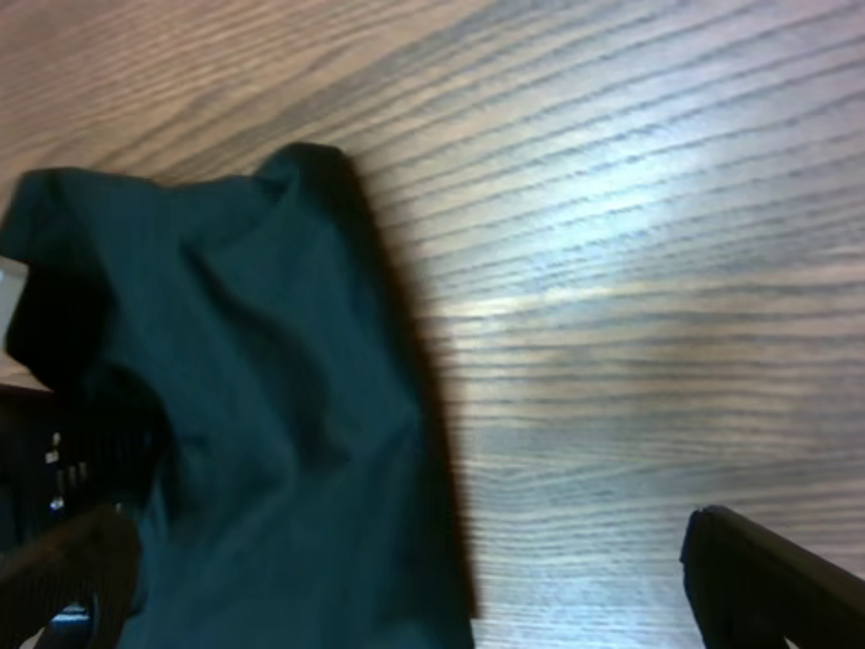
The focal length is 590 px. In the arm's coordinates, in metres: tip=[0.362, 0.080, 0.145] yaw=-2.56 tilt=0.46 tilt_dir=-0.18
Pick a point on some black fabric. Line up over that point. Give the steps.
Black fabric: at (211, 316)
Going straight down, the gripper lands at: (539, 366)
Gap right in the image ≈ -0.156 m
Gap up in the image ≈ 0.015 m
Image right, in the arm's axes = (cos(yaw), sin(yaw)) = (cos(-2.56), sin(-2.56)) = (-0.836, -0.549)
Image up, in the arm's axes = (-sin(yaw), cos(yaw)) = (0.549, -0.836)
Move = gap right · image right + gap up · image up = -0.156 · (-0.836, -0.549) + 0.015 · (0.549, -0.836) = (0.139, 0.073) m
New position = tip + move = (0.362, 0.080) + (0.139, 0.073) = (0.501, 0.153) m
Distance to move = √(0.139² + 0.073²) = 0.157 m
Already lined up (within 0.02 m)? 0.157 ≥ 0.02, so no
